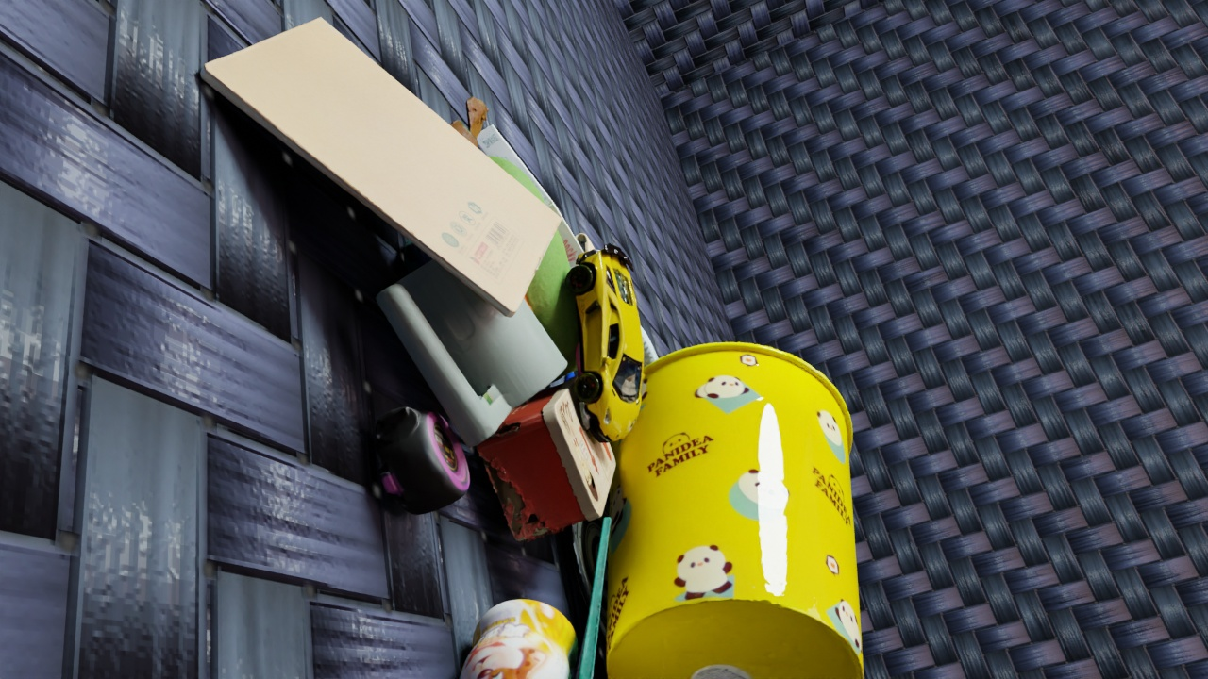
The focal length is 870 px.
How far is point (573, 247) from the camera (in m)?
0.832
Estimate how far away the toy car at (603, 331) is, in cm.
67.4
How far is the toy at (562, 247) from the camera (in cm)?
69.9
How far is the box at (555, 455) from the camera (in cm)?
65.5
